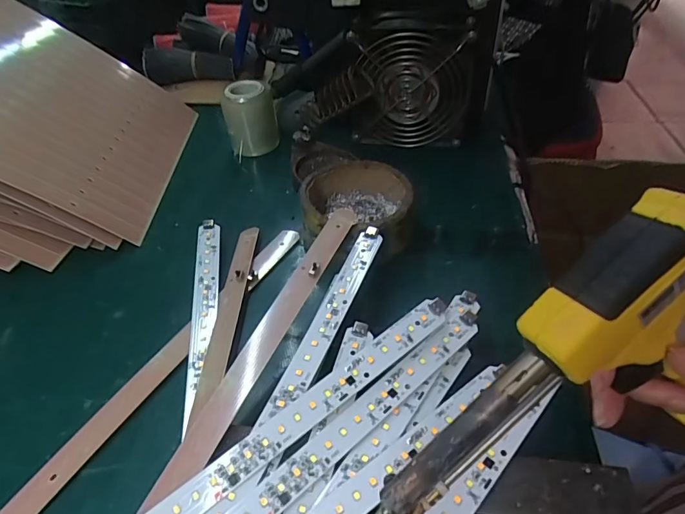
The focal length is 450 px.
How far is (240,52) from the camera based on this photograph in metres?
0.501

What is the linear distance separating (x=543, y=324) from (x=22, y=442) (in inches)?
11.39

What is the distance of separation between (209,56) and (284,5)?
0.199m

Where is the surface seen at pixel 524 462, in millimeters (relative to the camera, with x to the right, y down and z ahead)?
(92, 104, 227)

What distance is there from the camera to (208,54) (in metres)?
0.553

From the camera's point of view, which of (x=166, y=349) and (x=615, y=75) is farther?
(x=615, y=75)

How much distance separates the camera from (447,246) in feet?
1.182

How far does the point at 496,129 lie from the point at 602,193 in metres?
0.378

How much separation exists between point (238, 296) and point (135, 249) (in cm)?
11.2

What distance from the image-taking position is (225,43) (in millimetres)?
546

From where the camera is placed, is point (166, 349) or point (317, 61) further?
point (317, 61)

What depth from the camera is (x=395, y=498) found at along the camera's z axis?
0.180 m

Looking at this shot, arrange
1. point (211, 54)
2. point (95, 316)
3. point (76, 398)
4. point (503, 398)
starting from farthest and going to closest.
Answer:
1. point (211, 54)
2. point (95, 316)
3. point (76, 398)
4. point (503, 398)

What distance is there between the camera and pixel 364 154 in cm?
46.8

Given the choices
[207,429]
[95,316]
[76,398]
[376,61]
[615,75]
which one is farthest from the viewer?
[615,75]

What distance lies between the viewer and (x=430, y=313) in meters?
0.266

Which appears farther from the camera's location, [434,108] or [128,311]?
[434,108]

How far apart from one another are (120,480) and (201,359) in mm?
79

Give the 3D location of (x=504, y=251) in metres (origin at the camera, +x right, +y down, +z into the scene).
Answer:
(0.128, -0.004, 0.356)

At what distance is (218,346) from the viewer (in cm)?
29.8

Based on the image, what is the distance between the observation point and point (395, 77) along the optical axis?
40.4cm

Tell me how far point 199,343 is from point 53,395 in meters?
0.093

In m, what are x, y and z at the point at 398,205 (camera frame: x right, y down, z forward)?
(0.047, -0.043, 0.379)
